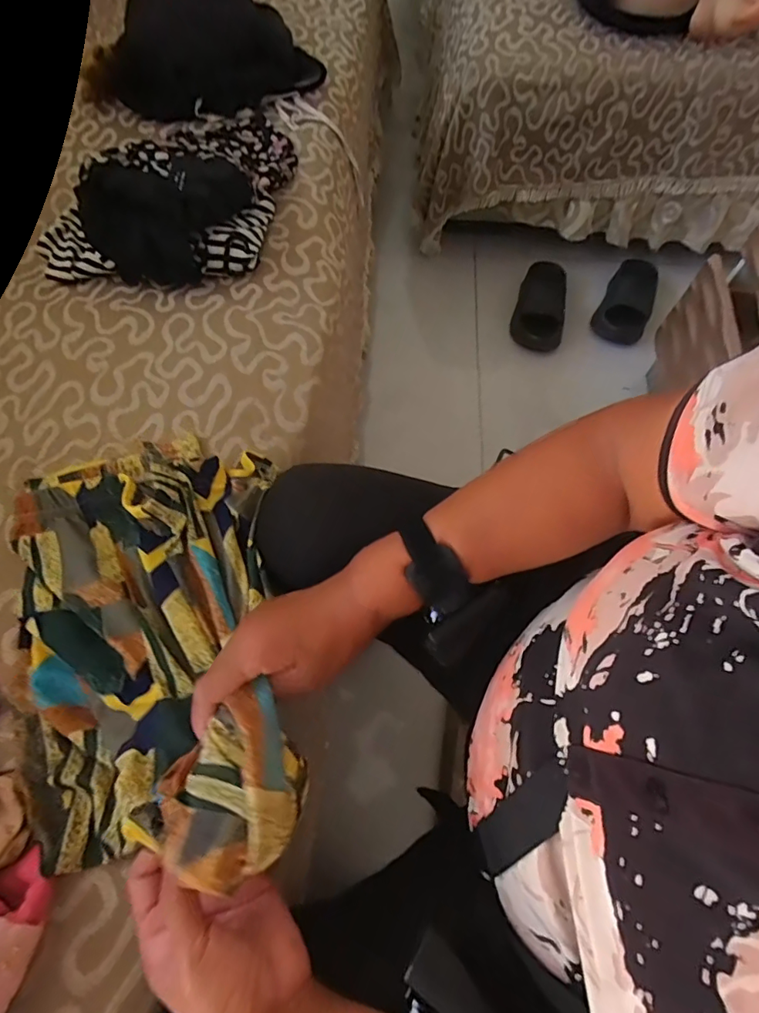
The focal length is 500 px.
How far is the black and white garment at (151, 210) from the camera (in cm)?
65.1
